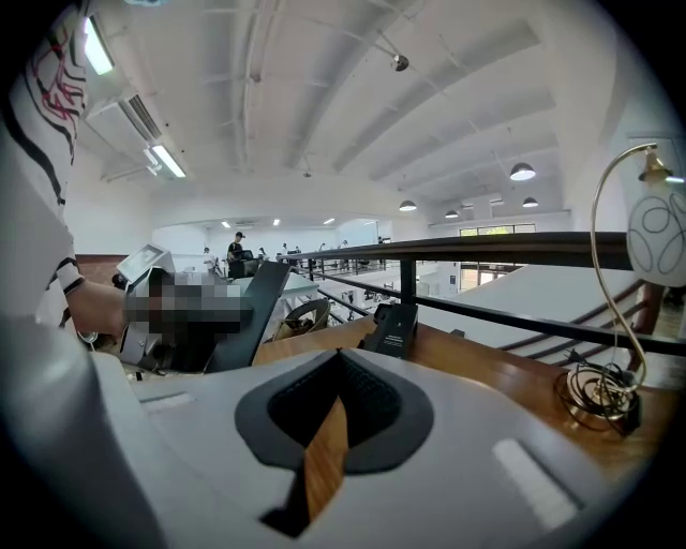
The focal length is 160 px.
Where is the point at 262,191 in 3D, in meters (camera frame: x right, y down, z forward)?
(-2.292, -2.368, 4.259)

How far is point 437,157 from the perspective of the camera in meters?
3.64

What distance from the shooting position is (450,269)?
6.16 metres

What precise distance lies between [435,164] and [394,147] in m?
1.46

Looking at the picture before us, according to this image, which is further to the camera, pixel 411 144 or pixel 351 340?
pixel 411 144

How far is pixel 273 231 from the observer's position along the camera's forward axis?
5.39m

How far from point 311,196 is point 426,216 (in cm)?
463.3

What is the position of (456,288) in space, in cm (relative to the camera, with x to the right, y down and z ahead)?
(490.8, 73.5, 600.7)

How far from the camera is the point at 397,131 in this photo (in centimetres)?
305.4

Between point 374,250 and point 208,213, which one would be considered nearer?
point 374,250

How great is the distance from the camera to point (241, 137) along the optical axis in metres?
2.58

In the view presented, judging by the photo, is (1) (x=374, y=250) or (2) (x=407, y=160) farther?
(2) (x=407, y=160)

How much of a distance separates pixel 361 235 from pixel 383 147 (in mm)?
3182

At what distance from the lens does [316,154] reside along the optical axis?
12.782 feet

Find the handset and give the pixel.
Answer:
(254, 310)

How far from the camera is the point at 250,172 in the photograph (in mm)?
3953

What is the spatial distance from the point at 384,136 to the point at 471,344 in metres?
4.62

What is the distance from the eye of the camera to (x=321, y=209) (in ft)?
16.00
